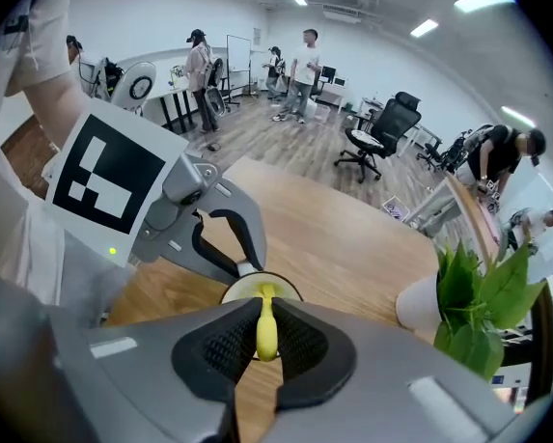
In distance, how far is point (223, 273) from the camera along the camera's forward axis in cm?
14.6

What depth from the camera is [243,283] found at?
5.21 inches

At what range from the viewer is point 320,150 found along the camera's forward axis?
2.206 meters

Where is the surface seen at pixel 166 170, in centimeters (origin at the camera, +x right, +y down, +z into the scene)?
(-6.6, -3.2, 7.3)

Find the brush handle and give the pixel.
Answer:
(264, 328)

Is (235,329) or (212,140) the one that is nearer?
(235,329)

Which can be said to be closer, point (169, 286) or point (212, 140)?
point (169, 286)

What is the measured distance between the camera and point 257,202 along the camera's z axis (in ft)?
1.031

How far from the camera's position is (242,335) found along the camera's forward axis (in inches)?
2.78

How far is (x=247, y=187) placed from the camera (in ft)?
1.117

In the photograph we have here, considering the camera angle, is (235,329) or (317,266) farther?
(317,266)

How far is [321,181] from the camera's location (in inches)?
67.85

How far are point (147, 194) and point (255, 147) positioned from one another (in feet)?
7.481

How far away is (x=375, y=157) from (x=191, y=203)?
3.185m

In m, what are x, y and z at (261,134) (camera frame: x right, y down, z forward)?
(-0.251, -1.507, 2.322)

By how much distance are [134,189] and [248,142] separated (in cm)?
242.7

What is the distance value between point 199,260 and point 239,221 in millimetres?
56

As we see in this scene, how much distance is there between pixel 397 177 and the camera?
2.089 m
